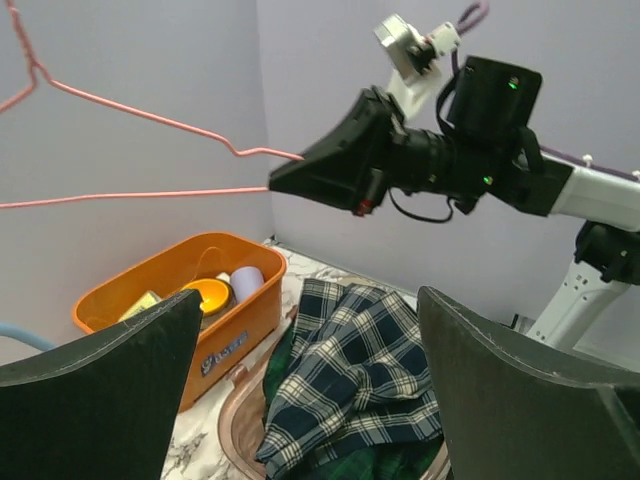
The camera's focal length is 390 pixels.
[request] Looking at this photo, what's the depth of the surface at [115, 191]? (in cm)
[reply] approx. 79.1 centimetres
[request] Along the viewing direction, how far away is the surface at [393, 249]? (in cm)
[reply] approx. 103.5 centimetres
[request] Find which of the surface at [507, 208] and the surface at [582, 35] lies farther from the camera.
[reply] the surface at [507, 208]
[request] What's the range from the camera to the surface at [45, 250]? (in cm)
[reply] approx. 71.3 centimetres
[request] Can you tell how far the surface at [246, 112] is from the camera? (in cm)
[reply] approx. 102.4 centimetres
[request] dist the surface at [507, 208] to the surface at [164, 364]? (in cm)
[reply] approx. 83.4 centimetres
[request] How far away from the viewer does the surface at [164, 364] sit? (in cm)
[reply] approx. 11.5 centimetres
